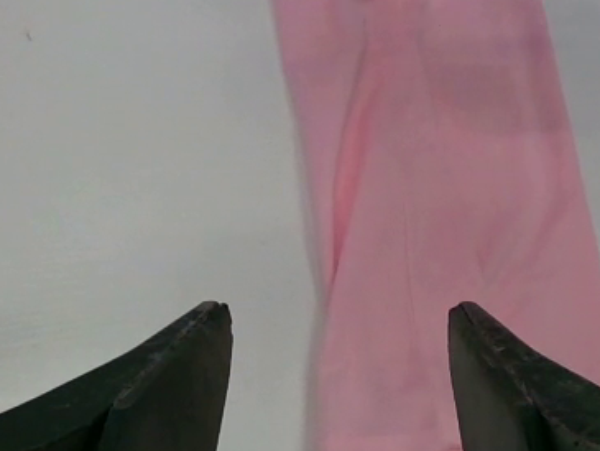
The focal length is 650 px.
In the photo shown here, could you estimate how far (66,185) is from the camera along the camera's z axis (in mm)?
389

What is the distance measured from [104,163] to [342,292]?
162mm

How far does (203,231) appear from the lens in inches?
15.37

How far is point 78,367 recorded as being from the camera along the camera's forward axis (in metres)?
0.348

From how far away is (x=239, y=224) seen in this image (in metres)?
0.395

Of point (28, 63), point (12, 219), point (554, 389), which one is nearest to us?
point (554, 389)

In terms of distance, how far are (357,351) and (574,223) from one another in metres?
0.188

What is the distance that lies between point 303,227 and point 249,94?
0.101 metres

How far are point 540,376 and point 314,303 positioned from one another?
291 mm

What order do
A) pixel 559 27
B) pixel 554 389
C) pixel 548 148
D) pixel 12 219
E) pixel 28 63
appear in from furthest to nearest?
1. pixel 559 27
2. pixel 548 148
3. pixel 28 63
4. pixel 12 219
5. pixel 554 389

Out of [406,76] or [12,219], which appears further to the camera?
[406,76]

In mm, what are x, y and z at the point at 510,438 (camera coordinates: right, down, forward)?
(29, 29, 85)

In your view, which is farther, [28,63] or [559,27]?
[559,27]

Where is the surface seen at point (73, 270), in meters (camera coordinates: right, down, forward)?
(-0.125, 0.025, 0.369)

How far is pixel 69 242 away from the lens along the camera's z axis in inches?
14.78

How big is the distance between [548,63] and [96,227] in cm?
35.6

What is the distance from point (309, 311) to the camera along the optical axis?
38.0 centimetres

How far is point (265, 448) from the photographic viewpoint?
13.54 inches

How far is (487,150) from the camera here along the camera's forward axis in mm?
447

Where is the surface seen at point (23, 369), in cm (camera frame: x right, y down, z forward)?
(-14.1, 7.4, 34.4)

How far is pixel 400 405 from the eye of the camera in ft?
1.187

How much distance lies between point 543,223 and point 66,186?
1.007 ft

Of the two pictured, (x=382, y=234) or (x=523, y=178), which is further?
(x=523, y=178)
